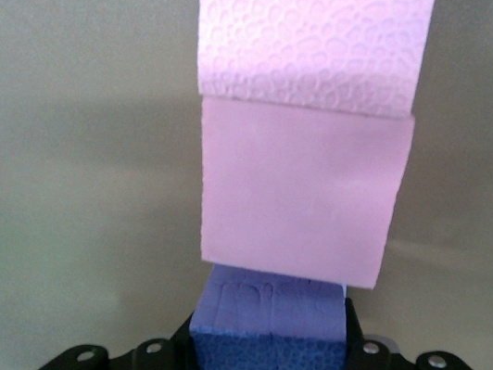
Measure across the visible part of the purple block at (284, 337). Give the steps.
Physical span: about 5.4 cm
Edges: (190, 337), (346, 337)
Apparent span = 346 - 190 = 156 px
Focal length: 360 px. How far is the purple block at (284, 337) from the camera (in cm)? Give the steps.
Distance from the camera = focal length * physical span / apparent span = 360 * 5.4 / 156 = 12.5 cm
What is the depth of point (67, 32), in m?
0.161
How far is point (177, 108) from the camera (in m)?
0.168
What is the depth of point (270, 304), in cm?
12.9
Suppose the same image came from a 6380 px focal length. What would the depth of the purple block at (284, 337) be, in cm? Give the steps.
Distance from the camera = focal length * physical span / apparent span = 6380 * 5.4 / 156 = 220.8 cm
